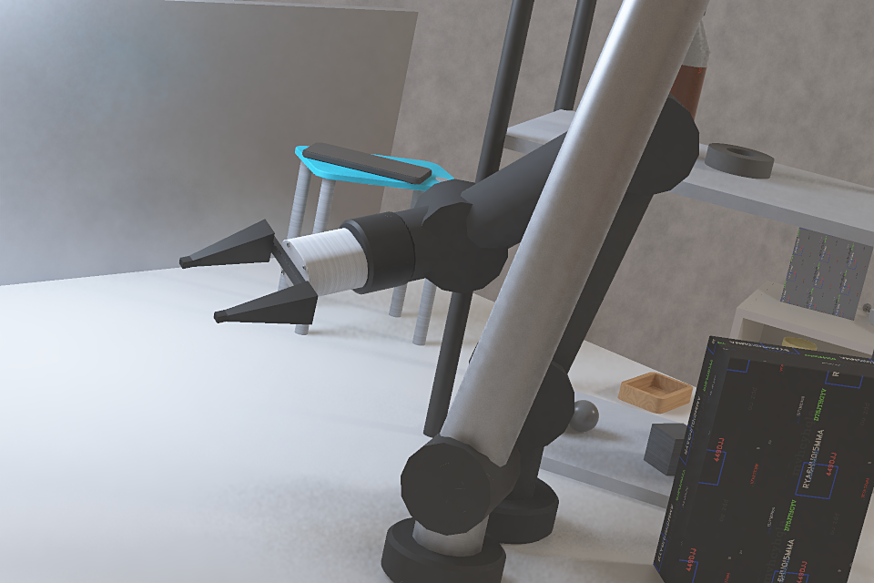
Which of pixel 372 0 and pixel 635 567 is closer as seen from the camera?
pixel 635 567

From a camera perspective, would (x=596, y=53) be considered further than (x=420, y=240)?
Yes

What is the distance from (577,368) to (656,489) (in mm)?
413

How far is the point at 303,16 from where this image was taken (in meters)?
2.40

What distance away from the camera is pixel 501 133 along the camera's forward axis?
73.47 inches

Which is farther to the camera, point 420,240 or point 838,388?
point 420,240

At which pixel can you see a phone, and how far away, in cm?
[367,163], 219.4 cm

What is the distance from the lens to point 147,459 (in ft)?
5.73

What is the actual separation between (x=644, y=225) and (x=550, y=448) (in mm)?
2819

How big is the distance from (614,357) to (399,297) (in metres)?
0.29

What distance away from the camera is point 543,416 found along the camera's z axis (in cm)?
169.4

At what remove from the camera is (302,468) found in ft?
5.91

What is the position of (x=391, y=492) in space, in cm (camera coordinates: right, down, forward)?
(-4.4, 19.4, 178.8)

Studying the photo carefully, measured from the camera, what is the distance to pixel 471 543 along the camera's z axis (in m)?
1.59

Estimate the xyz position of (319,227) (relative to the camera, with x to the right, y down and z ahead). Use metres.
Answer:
(-0.138, -0.075, 2.168)

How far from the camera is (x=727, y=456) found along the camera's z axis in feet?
5.42

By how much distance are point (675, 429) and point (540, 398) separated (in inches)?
12.51

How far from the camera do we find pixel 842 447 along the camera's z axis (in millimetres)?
1668
